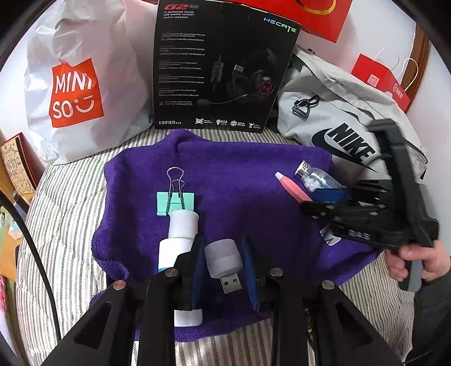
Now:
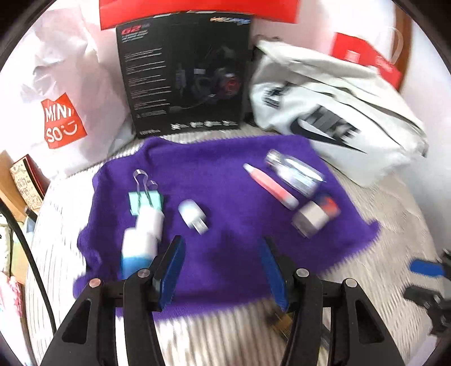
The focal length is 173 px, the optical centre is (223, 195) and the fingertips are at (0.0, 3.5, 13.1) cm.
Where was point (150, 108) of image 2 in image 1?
[176, 97]
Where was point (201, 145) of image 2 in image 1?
[235, 146]
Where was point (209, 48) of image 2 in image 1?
[253, 47]
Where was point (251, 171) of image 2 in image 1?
[281, 179]
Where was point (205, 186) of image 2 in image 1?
[236, 189]
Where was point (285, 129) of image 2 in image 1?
[307, 140]
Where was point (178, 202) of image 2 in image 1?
[210, 203]
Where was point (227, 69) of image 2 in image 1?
[266, 72]
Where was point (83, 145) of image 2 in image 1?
[95, 127]
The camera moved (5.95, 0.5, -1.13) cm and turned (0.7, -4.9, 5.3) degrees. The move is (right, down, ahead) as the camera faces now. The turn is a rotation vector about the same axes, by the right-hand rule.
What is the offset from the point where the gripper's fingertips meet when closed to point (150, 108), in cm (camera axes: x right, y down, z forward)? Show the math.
Same point in image 1: (176, 97)
Lens distortion: too large to triangulate
Depth by eye: about 25.5 cm
Right of the camera: about -12.6 cm
Down from the camera: about -15.1 cm
Offset = (right, down, depth) - fingertips = (-12.6, -15.1, 25.5) - (0.0, 3.5, 13.1) = (-12.6, -18.6, 12.4) cm
If I closed now, would that point be between the fingertips? no
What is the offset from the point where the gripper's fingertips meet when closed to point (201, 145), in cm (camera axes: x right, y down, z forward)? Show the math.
Same point in image 1: (235, 146)
Lens distortion: small
Corrected for the turn = (235, 146) rotated by (-0.7, 4.9, -5.3) degrees = (245, 146)
Disparity in x = 245 - 201 = 44 px
Pixels from centre = 245 - 223 = 22 px
Depth = (focal length * move right - pixels from centre * move ahead) / disparity = (173 * 5.95 - 22 * (-1.13)) / 44 = (1029.35 - (-24.86)) / 44 = 1054.21 / 44 = 24.0 cm
Right of the camera: about -3.1 cm
Down from the camera: about -7.2 cm
Offset = (right, down, depth) - fingertips = (-3.1, -7.2, 24.0) - (0.0, 3.5, 13.1) = (-3.1, -10.7, 10.9) cm
If I closed now, would that point be between the fingertips? no
